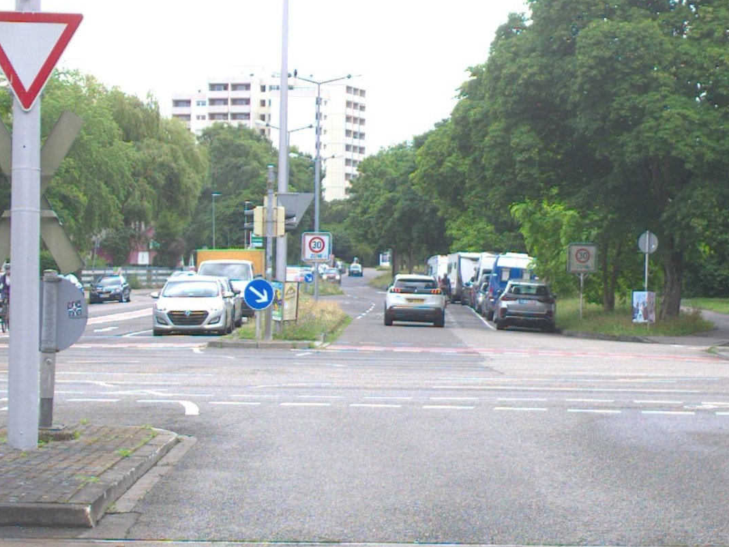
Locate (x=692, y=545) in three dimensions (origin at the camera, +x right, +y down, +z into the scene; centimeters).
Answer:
(189, 156, 1348)

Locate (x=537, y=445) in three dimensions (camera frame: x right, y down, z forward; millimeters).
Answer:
(1368, 1357, 18509)

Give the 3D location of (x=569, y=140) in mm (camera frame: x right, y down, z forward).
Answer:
(6106, -3944, 69592)

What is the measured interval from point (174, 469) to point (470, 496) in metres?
2.58

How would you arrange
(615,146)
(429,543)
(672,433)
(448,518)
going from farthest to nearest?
1. (615,146)
2. (672,433)
3. (448,518)
4. (429,543)

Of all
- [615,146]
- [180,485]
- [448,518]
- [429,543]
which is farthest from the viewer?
[615,146]

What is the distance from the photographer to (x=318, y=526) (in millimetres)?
13866

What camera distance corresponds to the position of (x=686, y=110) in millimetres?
63716

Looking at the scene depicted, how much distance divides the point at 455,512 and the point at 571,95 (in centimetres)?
5313

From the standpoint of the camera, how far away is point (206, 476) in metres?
16.2

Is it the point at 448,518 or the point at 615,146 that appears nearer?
the point at 448,518

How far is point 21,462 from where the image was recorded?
16.3m

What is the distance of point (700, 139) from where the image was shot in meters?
63.6

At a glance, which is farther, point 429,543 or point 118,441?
point 118,441

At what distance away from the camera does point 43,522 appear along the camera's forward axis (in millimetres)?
13646

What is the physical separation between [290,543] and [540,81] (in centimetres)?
5420

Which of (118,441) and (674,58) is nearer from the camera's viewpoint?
(118,441)

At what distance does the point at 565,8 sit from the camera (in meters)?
67.1

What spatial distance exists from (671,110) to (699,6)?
352cm

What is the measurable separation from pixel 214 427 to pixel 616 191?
1910 inches

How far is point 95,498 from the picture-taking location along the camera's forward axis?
1414cm

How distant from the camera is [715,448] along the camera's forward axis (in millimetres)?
18605

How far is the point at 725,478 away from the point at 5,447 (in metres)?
5.36
